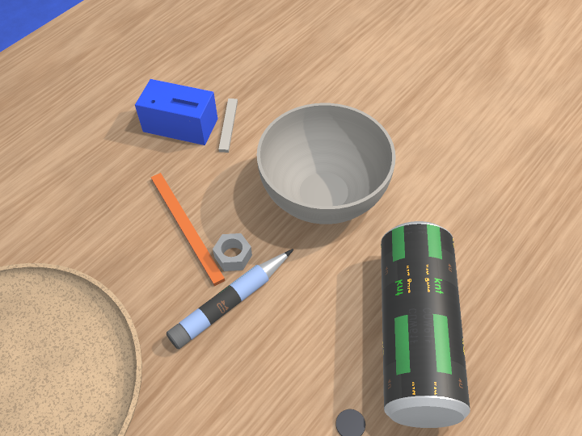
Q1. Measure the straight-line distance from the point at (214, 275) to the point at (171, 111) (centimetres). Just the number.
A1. 15.3

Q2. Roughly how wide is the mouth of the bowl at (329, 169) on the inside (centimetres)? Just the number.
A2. 10.2

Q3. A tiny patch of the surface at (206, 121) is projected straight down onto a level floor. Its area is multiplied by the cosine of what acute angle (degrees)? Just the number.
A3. 90

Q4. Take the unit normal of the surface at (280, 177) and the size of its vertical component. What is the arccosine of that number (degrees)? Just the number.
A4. 42

